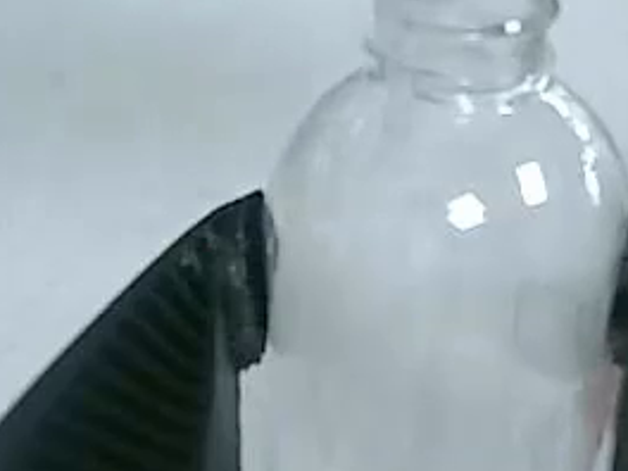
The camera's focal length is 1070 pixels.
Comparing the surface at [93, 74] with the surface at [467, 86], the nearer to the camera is the surface at [467, 86].
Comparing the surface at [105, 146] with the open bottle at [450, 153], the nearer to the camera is the open bottle at [450, 153].
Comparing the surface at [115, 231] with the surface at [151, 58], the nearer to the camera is the surface at [115, 231].
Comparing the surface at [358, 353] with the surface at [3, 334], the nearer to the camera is the surface at [358, 353].
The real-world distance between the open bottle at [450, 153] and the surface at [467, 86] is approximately 0.7 cm.
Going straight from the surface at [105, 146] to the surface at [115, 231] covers 4.5 cm.
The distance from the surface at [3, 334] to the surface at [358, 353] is 17.3 cm.
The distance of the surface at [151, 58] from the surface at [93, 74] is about 2.2 cm.
